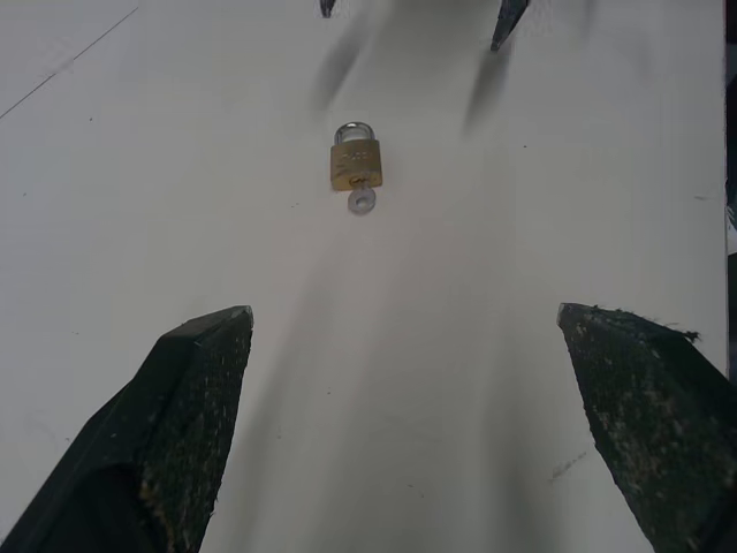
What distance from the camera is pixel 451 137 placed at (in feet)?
0.715

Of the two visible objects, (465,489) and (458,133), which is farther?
(458,133)

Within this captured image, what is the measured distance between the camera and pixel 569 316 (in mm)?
97

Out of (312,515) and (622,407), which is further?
(312,515)

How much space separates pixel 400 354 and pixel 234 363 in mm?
78

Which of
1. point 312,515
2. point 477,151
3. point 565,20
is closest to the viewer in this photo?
point 312,515

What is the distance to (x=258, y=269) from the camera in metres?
0.184

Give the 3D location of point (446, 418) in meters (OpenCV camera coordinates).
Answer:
(0.025, 0.045, 0.145)

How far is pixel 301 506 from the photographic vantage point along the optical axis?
133 millimetres

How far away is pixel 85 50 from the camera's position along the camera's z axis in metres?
0.302

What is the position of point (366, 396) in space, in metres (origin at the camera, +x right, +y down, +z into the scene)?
(-0.001, 0.040, 0.151)

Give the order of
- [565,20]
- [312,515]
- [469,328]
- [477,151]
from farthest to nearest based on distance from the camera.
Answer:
[565,20]
[477,151]
[469,328]
[312,515]

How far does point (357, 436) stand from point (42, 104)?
27.2 centimetres

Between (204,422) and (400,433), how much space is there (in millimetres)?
84

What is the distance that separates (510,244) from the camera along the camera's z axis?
0.180 meters

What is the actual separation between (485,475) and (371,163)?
0.133 meters

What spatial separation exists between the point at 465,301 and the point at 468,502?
2.67 inches

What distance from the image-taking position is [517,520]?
4.99 inches

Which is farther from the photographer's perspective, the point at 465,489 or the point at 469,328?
the point at 469,328

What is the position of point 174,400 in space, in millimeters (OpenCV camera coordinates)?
(-27, 17, 64)

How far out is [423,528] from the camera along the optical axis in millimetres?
128

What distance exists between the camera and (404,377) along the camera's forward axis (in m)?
0.154
